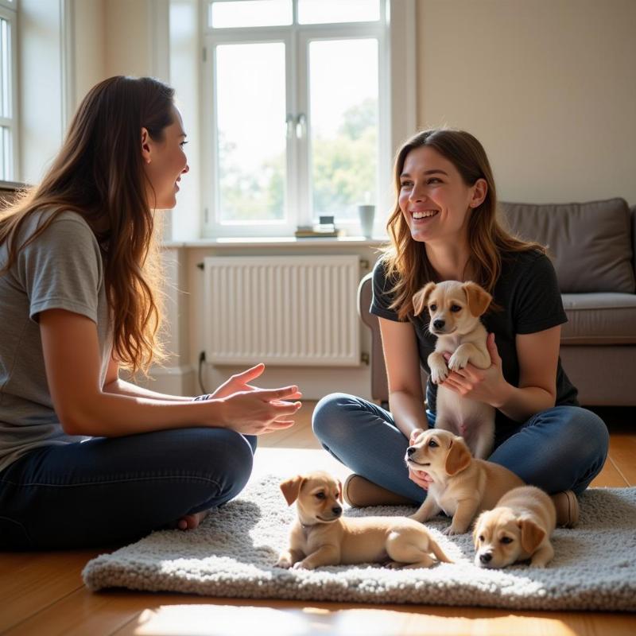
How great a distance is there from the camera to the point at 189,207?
4.86 m

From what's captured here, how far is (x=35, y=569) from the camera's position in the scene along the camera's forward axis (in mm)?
1724

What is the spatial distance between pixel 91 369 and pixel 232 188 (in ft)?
11.4

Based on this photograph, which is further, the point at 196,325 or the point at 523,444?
the point at 196,325

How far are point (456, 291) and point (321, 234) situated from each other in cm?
266

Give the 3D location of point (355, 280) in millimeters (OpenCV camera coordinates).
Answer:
(199, -199, 4512)

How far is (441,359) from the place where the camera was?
2.08 m

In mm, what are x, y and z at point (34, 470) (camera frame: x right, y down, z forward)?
(-578, 310, 1741)

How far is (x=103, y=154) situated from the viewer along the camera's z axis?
1843mm

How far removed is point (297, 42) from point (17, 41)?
1.51 metres

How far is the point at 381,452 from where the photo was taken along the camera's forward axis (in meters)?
2.13

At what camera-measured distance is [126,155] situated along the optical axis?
72.1 inches

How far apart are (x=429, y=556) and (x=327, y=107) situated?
362 cm

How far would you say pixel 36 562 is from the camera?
1.77 m

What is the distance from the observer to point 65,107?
170 inches

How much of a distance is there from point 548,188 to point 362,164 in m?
1.04

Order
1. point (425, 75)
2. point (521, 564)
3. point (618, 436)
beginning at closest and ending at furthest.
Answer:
point (521, 564)
point (618, 436)
point (425, 75)

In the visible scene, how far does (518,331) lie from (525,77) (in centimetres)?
276

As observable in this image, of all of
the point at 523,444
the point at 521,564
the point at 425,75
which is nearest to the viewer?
the point at 521,564

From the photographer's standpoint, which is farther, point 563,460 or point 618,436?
point 618,436

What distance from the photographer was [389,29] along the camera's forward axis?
453 cm

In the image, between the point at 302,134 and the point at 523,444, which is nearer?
the point at 523,444

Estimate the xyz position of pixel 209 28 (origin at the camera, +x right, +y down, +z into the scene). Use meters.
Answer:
(-0.63, -1.68, 4.95)
